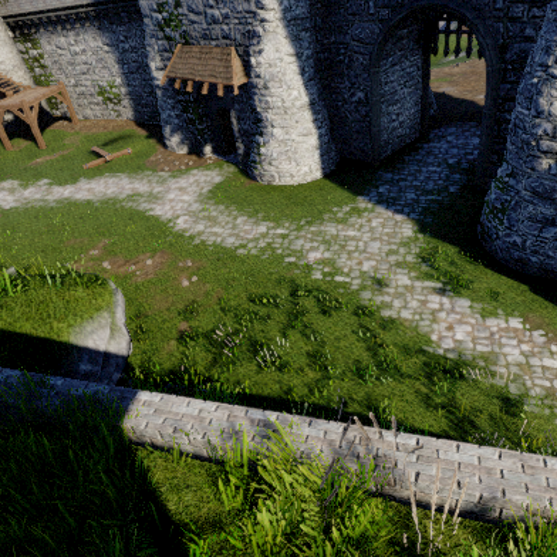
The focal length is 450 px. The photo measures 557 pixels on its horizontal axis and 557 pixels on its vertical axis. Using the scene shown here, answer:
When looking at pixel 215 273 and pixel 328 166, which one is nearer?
pixel 215 273

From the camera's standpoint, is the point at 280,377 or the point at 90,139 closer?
the point at 280,377

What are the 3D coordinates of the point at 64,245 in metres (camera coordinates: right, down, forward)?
(-9.35, -1.49, 19.38)

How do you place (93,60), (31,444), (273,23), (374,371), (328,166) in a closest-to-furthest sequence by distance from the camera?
(31,444) → (374,371) → (273,23) → (328,166) → (93,60)

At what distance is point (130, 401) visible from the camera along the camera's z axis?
5646 mm

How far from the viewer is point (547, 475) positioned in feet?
14.2

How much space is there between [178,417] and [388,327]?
8689mm

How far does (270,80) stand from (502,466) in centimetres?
1742

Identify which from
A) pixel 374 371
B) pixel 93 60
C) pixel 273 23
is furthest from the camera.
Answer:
pixel 93 60

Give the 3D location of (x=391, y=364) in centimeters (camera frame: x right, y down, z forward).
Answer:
(282, 214, 1168)

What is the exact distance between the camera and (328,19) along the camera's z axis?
19235mm

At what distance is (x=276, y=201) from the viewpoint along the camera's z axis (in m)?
19.9

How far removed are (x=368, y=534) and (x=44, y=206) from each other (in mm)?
23621

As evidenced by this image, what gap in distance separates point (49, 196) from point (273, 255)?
48.2ft

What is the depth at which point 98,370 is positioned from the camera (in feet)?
30.9

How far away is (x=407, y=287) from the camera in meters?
14.2

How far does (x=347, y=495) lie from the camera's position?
4.20 meters

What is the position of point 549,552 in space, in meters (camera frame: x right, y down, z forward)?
(2.09, 2.11, 3.68)

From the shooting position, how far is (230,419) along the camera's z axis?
524cm

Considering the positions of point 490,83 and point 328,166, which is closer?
point 490,83

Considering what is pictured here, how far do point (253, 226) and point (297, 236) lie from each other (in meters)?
2.11

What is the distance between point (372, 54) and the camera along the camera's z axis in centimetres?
1840

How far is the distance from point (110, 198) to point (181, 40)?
28.0 feet
